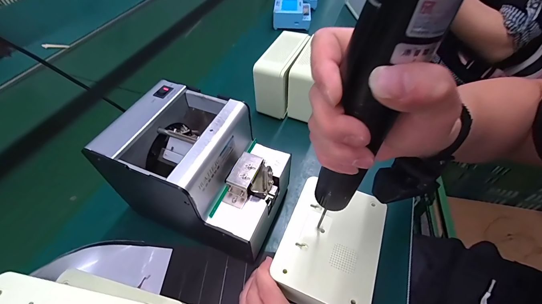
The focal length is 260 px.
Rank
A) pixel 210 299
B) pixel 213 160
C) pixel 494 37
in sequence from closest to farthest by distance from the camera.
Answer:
1. pixel 213 160
2. pixel 210 299
3. pixel 494 37

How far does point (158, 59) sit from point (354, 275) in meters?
0.62

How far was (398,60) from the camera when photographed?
0.12m

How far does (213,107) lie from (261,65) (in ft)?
0.47

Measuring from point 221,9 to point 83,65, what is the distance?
0.41 metres

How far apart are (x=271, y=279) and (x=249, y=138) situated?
0.17m

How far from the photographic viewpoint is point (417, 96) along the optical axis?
0.392 feet

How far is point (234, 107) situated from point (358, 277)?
0.729 ft

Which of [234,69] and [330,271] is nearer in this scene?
[330,271]

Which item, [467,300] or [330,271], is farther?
[467,300]

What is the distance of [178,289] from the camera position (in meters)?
0.31

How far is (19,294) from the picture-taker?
8.06 inches

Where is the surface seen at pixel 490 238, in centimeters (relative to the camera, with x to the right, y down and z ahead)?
(75.3, 29.8, 89.3)

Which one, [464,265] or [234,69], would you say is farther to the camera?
[234,69]

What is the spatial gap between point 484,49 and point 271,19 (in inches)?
20.06

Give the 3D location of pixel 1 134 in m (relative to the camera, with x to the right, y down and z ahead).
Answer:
(-0.602, -0.040, 0.581)

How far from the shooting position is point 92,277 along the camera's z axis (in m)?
0.26

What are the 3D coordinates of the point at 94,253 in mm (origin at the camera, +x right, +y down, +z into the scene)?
(-213, 122, 314)

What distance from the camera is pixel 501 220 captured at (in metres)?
0.93

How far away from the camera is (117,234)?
1.136 ft

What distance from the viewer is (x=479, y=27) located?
1.870 feet

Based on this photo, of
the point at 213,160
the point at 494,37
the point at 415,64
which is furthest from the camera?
the point at 494,37

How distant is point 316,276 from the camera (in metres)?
0.27
